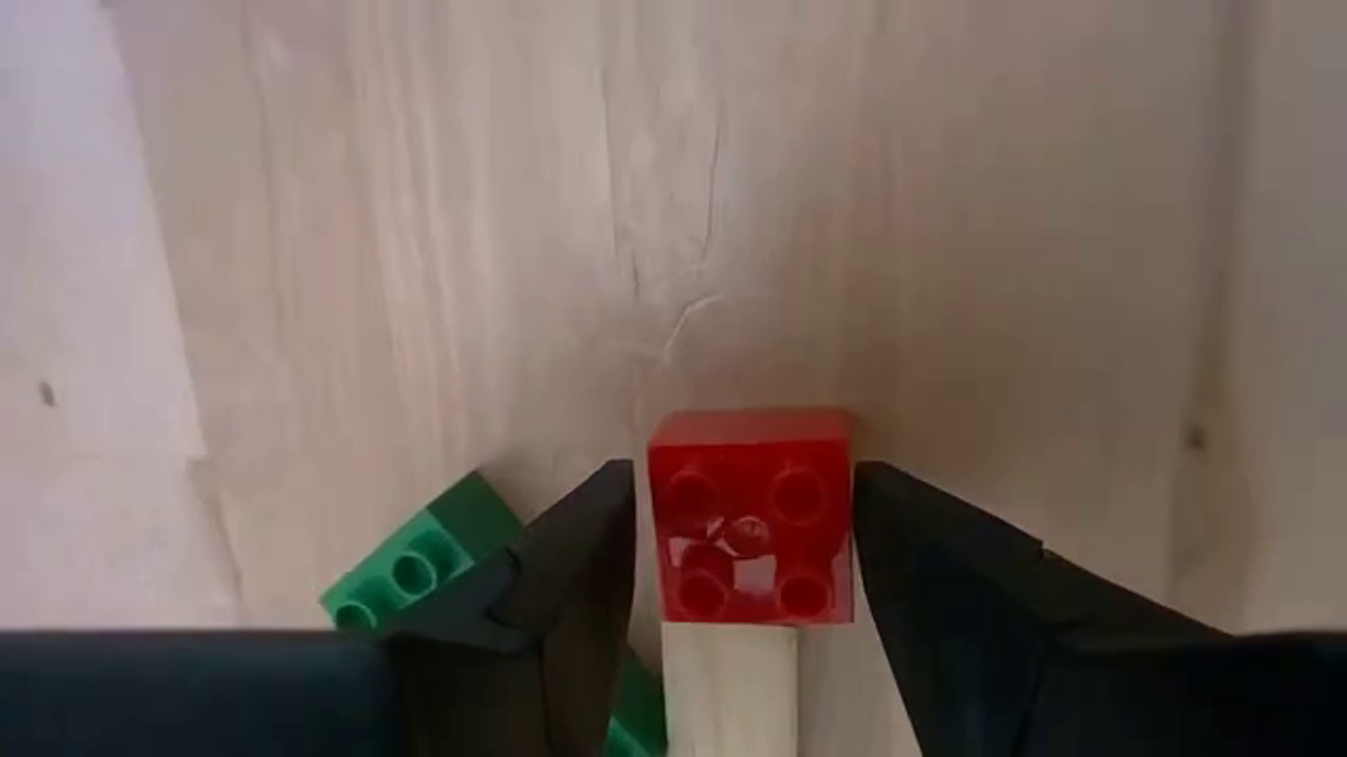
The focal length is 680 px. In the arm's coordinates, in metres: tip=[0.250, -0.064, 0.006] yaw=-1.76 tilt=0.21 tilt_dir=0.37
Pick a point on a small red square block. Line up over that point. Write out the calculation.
Small red square block: pixel (752, 516)
Where the gripper would land: (741, 503)
Error right in the image ≈ 0.002 m
Error up in the image ≈ 0.000 m
Image right, in the arm's axes = (cos(yaw), sin(yaw)) = (cos(-1.76), sin(-1.76)) = (-0.188, -0.982)
Image up, in the arm's axes = (-sin(yaw), cos(yaw)) = (0.982, -0.188)
Move = error right × image right + error up × image up = 0.002 × (-0.188, -0.982) + 0.000 × (0.982, -0.188) = (0.000, -0.002) m
New position = tip + move = (0.250, -0.064) + (0.000, -0.002) = (0.250, -0.066) m
Distance to move = √(0.000² + (-0.002)²) = 0.002 m
Lined up already (within 0.02 m)? 0.002 < 0.02, so yes
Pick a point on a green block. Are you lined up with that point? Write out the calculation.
Green block: pixel (421, 568)
Where the gripper would land: (741, 503)
Error right in the image ≈ -0.057 m
Error up in the image ≈ -0.015 m
Image right, in the arm's axes = (cos(yaw), sin(yaw)) = (cos(-1.76), sin(-1.76)) = (-0.188, -0.982)
Image up, in the arm's axes = (-sin(yaw), cos(yaw)) = (0.982, -0.188)
Move = error right × image right + error up × image up = -0.057 × (-0.188, -0.982) + (-0.015) × (0.982, -0.188) = (-0.004, 0.059) m
New position = tip + move = (0.250, -0.064) + (-0.004, 0.059) = (0.246, -0.005) m
Distance to move = √((-0.004)² + 0.059²) = 0.059 m
Lined up (within 0.02 m)? 0.059 ≥ 0.02, so no
